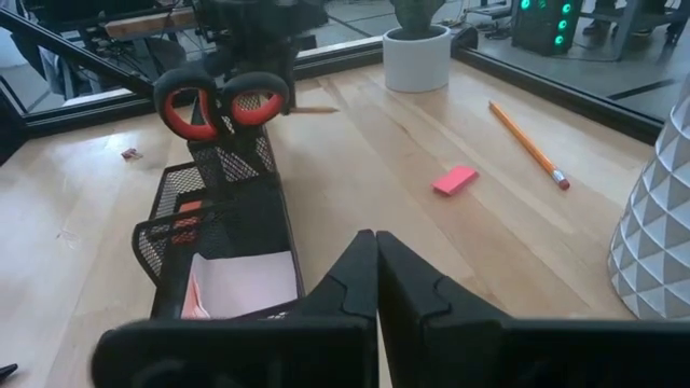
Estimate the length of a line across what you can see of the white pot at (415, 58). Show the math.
True size: about 9.3 cm
Edge pixels: (384, 61), (450, 57)
Size in the image = sqrt((450 - 384)^2 + (61 - 57)^2) = 66 px
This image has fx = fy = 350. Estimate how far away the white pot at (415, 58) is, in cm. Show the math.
Depth = focal length * true size / size in the image = 350 * 9.3 / 66 = 49.3 cm
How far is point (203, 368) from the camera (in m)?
0.036
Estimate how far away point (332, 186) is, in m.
0.348
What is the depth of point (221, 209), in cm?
25.2
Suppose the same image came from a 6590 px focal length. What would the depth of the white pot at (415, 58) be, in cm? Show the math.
Depth = focal length * true size / size in the image = 6590 * 9.3 / 66 = 928.6 cm
